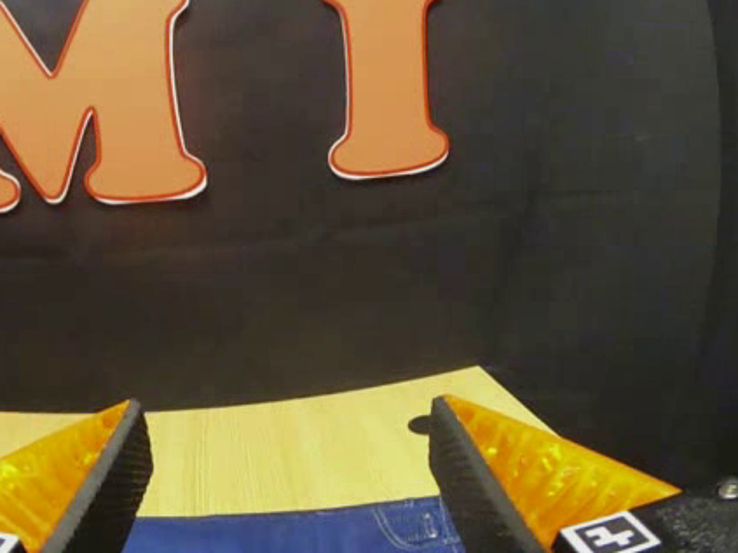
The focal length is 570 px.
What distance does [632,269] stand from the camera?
2.585ft

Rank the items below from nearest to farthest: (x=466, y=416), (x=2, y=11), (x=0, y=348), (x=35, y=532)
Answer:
(x=35, y=532)
(x=466, y=416)
(x=2, y=11)
(x=0, y=348)

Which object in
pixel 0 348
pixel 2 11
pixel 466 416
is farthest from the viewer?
pixel 0 348

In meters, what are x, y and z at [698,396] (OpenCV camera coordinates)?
(0.536, 0.249, 0.776)

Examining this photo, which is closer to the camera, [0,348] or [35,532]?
[35,532]

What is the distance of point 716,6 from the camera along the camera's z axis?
2.073ft

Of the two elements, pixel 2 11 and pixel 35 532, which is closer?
pixel 35 532

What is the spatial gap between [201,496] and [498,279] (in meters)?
0.53

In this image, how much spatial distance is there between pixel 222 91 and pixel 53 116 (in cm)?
21.1

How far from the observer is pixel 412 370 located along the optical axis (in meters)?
0.84

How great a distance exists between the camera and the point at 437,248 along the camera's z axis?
0.78 meters

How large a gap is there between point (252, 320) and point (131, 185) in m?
0.26

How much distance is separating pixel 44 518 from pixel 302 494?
0.55 m

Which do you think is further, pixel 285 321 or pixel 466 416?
pixel 285 321

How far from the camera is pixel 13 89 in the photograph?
526 mm

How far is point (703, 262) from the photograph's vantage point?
29.50 inches

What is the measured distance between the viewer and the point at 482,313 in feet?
2.76

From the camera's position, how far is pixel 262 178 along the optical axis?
0.66 metres

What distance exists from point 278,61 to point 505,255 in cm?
45.1

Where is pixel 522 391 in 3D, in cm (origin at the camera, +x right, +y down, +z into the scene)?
(25.4, 22.1, 88.3)

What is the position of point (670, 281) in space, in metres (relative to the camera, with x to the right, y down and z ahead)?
(0.466, 0.034, 0.775)

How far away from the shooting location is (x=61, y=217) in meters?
0.61

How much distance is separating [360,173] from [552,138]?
0.30 m
